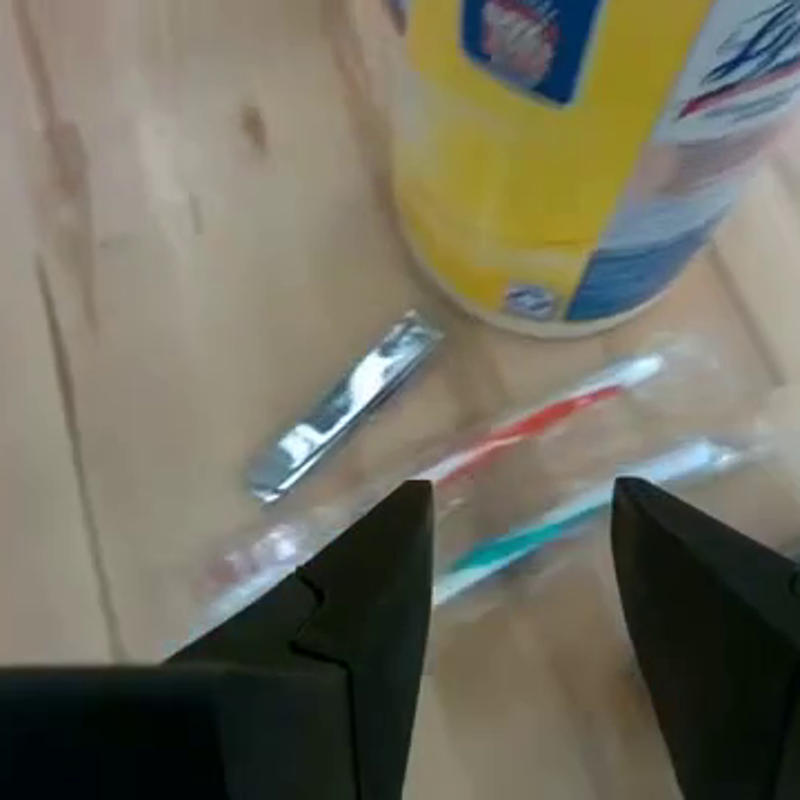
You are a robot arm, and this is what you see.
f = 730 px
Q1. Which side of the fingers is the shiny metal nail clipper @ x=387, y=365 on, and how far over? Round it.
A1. 4 cm left

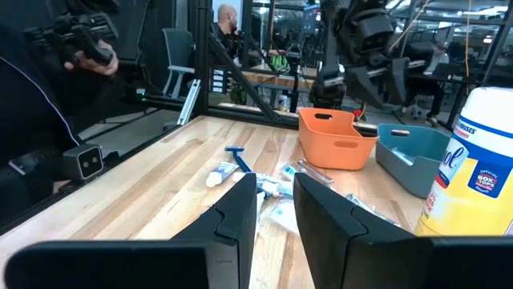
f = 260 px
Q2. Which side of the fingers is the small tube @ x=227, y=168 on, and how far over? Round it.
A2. 6 cm left

